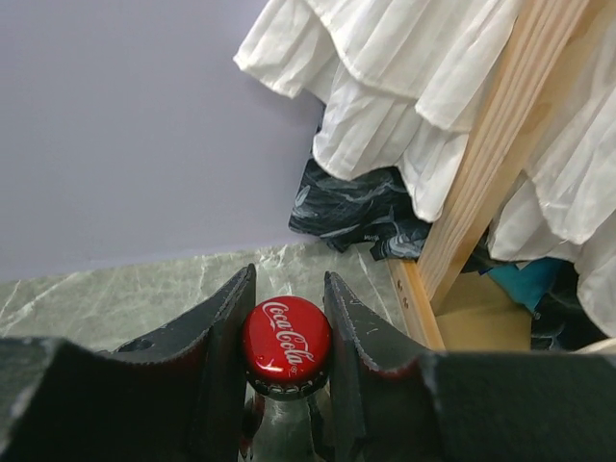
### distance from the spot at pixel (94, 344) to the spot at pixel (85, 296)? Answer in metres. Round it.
About 0.07 metres.

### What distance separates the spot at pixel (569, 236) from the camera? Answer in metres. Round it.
About 0.22 metres.

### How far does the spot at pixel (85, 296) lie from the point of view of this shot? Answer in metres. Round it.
About 0.45 metres.

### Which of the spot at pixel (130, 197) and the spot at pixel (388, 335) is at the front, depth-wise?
The spot at pixel (388, 335).

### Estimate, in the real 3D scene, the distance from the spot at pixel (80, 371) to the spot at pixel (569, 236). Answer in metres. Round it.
About 0.25 metres.

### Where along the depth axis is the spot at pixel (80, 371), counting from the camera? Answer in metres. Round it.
About 0.03 metres.

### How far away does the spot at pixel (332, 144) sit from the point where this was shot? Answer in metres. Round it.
About 0.30 metres.

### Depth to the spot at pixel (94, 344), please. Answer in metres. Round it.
About 0.41 metres.

